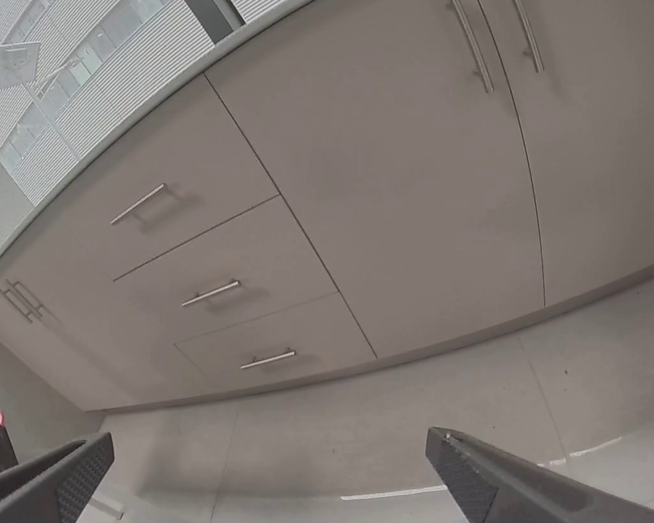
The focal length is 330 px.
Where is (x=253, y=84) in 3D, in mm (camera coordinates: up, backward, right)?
(249, -423, -95)

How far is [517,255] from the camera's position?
57.2 centimetres

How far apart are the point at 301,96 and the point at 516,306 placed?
56.5 cm

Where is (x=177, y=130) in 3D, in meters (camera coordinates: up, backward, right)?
(0.205, -0.454, -0.223)

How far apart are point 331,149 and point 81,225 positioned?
51.4 cm

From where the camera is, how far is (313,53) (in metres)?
0.399

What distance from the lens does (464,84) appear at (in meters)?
0.418

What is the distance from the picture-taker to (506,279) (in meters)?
0.604

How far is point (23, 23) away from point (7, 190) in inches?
28.82

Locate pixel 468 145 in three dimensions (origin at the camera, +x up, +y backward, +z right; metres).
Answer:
(0.168, -0.467, 0.211)

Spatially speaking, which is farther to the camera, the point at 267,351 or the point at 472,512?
the point at 267,351

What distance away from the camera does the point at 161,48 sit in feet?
2.590

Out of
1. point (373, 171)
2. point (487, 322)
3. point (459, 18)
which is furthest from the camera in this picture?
point (487, 322)

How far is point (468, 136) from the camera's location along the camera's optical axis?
0.459 meters

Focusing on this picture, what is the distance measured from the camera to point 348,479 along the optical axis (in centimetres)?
64.8

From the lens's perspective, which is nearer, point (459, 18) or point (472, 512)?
point (472, 512)

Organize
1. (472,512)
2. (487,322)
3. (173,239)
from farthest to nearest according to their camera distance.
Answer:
(487,322) → (173,239) → (472,512)

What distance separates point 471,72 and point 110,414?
1.665m

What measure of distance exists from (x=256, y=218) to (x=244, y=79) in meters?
0.223

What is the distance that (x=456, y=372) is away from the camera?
2.472 feet

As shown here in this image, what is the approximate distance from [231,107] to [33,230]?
55.3 centimetres

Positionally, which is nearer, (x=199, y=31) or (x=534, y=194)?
(x=534, y=194)

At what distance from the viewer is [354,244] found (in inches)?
22.47
